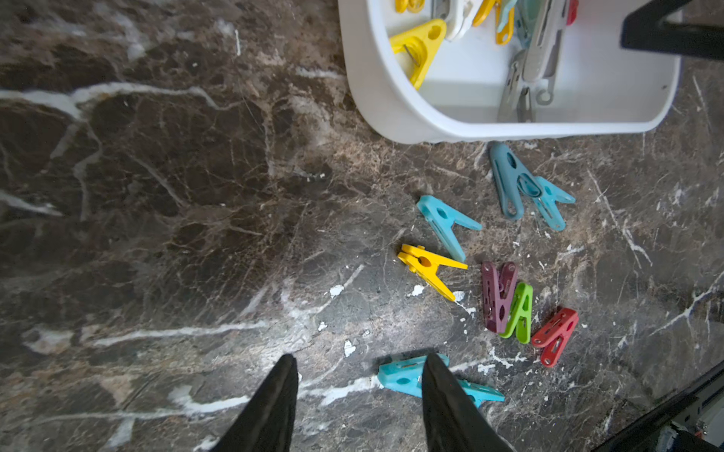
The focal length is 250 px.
Q1. If the yellow clothespin near (423, 262) rolls and bumps the coral clothespin near (551, 338), does the coral clothespin near (551, 338) get pushed right or left as the camera sees it?
A1. Right.

Q2. Sliding the camera sideways to centre the coral clothespin near (551, 338), which way should it move, left or right?
A2. Right.

